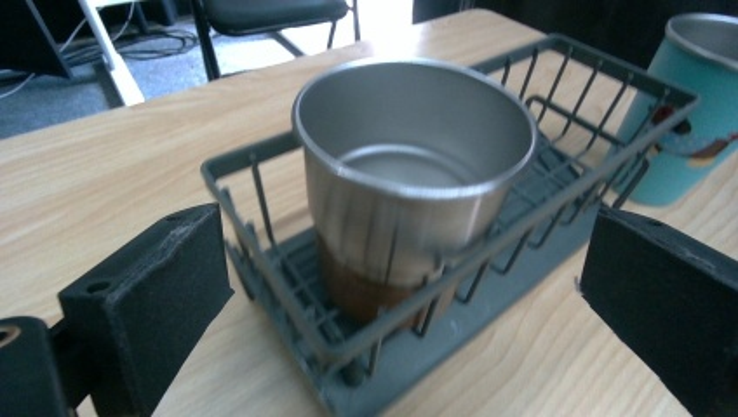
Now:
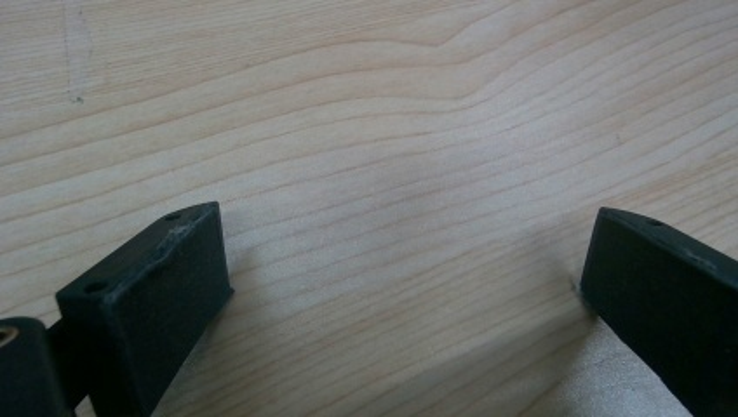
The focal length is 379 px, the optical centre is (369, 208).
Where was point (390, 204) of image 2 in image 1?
out of view
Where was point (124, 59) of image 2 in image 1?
out of view
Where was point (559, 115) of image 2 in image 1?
out of view
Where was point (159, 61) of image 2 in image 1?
out of view
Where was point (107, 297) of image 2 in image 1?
on the gripper
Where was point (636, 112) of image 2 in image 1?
out of view
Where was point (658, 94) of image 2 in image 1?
out of view
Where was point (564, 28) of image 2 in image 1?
out of view
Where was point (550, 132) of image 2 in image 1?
out of view
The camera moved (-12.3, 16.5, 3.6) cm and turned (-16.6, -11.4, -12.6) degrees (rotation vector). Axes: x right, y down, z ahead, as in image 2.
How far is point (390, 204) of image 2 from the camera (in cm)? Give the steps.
In image 1: out of view, so can't triangulate
Depth ≈ 11.0 cm
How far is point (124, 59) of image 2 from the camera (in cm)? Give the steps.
In image 1: out of view, so can't triangulate
Depth ≈ 13.3 cm
